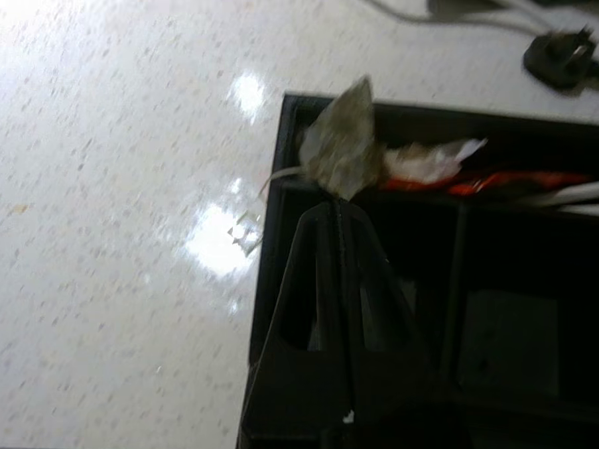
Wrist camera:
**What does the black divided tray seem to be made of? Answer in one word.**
Plastic

**Any idea how far the pale tea bag at 339,146 is from the spot at pixel 482,302, in mm? Reply in plain English.**
Roughly 127 mm in a straight line.

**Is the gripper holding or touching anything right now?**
Yes, its tip appears to be holding a small greyish-beige pouch that looks like a tea bag.

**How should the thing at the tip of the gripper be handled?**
Grip it gently, because it looks thin and soft and could tear.

**Compute the depth of the pale tea bag at 339,146 in camera coordinates. Use mm. Reply in plain English.**
Somewhere near 171 mm.

